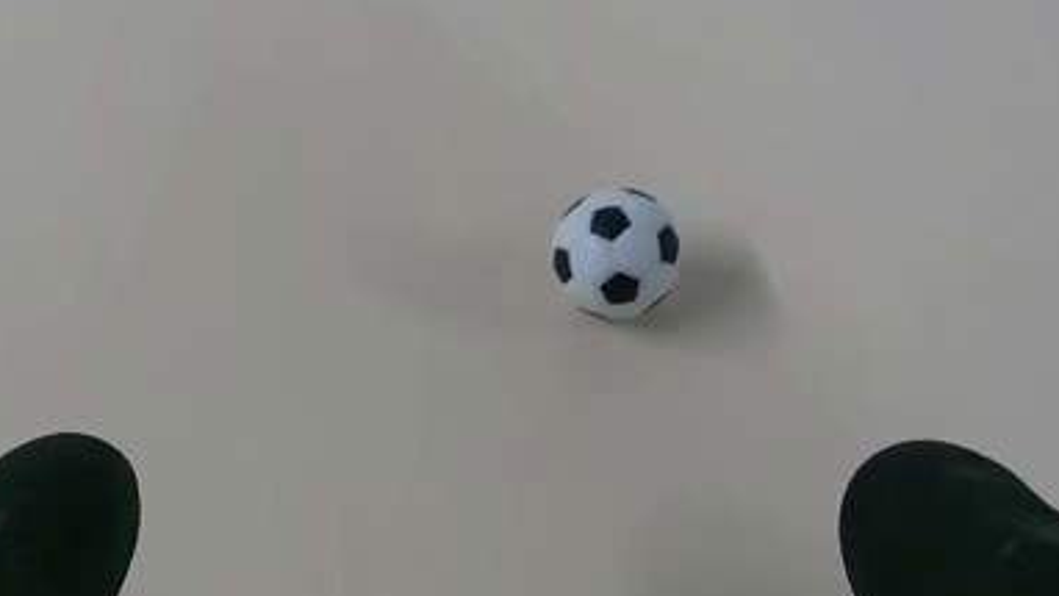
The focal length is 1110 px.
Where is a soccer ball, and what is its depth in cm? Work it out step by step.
Position in the image: (614, 237)
Edges: (615, 189), (615, 317)
Size in the image = 317 - 189 = 128 px
Real size: about 2.3 cm
Distance from the camera = focal length * real size / size in the image = 1110 * 2.3 / 128 = 19.9 cm
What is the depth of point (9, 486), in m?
0.088
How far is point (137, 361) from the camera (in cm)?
21.3
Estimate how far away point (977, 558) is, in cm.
8.3
